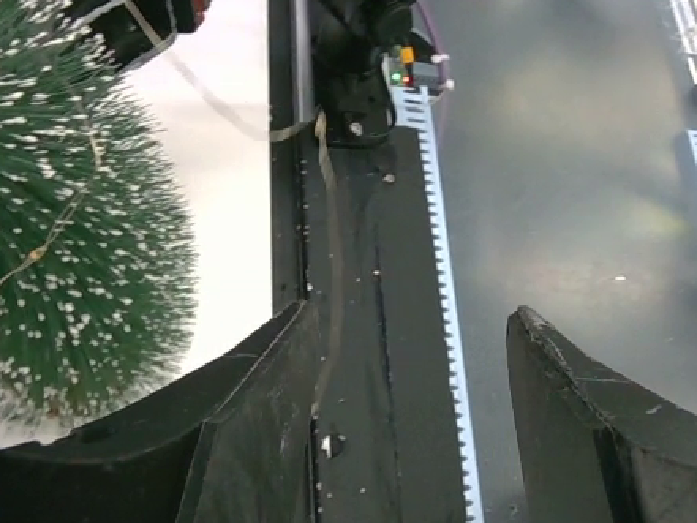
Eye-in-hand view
(1) With point 199,184 as zero, what's the depth of point 609,98? Answer in cm. Roughly is fine. Say it as you would aloud.
Solution: eighteen centimetres
